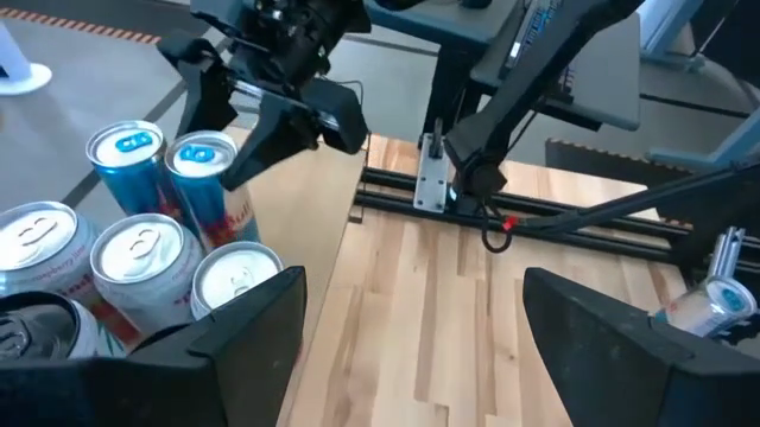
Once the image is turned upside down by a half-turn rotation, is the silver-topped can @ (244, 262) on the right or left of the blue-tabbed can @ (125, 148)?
Left

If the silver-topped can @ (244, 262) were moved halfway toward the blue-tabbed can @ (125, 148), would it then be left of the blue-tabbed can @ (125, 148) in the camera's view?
No

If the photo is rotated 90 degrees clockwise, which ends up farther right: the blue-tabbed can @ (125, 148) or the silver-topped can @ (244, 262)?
The blue-tabbed can

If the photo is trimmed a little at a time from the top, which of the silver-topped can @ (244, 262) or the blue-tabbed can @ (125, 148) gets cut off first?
The blue-tabbed can

